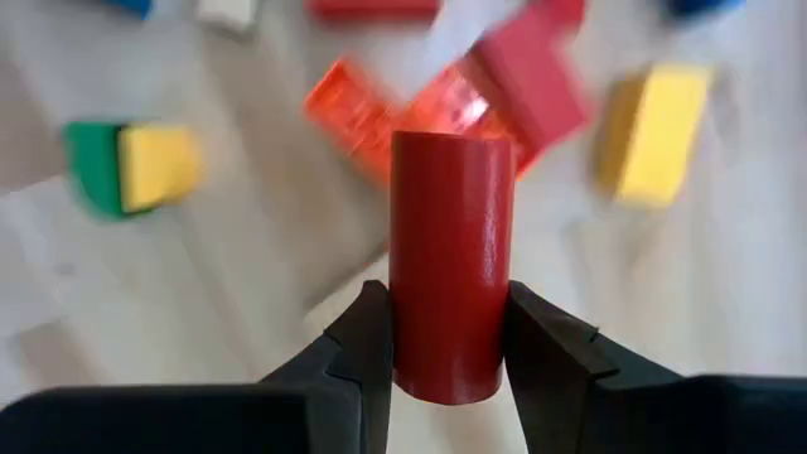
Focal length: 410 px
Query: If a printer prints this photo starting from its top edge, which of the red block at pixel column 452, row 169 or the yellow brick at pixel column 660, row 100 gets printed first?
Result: the yellow brick
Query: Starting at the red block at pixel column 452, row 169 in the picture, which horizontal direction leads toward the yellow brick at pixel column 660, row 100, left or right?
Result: right
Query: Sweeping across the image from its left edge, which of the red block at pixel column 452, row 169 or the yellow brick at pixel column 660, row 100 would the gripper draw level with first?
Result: the red block
